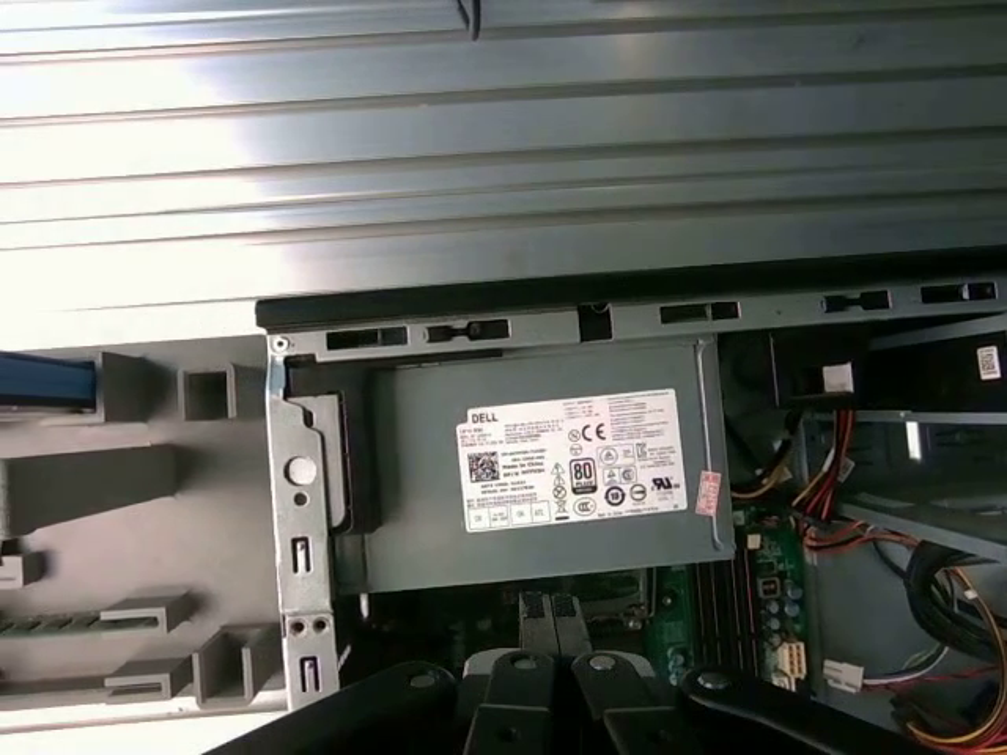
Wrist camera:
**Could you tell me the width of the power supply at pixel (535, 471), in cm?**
My estimate is 7.7 centimeters.

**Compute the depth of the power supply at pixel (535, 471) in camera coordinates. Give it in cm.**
That's 21.7 centimeters.

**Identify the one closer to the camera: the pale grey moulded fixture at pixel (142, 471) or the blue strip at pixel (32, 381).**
The blue strip is closer to the camera.

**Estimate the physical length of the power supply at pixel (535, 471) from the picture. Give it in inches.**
I make the power supply at pixel (535, 471) about 4.8 inches.

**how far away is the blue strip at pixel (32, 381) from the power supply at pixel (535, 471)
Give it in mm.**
Roughly 240 millimeters in a straight line.

